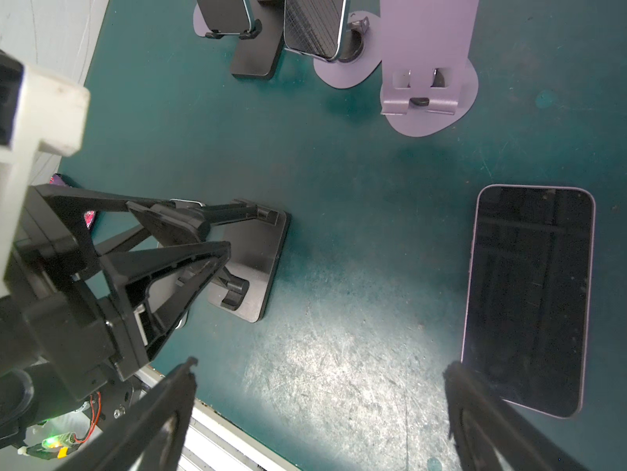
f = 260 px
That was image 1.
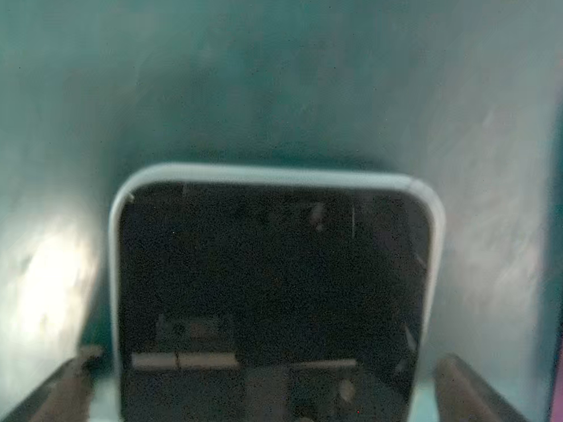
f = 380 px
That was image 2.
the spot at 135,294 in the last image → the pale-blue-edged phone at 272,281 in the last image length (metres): 0.030
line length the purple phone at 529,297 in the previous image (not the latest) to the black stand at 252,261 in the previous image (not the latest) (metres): 0.246
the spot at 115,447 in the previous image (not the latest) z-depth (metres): 0.063
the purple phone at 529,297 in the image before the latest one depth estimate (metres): 0.188
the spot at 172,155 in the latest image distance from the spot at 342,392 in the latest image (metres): 0.067
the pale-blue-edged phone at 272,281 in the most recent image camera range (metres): 0.089
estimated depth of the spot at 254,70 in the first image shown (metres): 0.331
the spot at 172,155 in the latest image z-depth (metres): 0.086
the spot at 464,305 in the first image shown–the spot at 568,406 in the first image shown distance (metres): 0.080
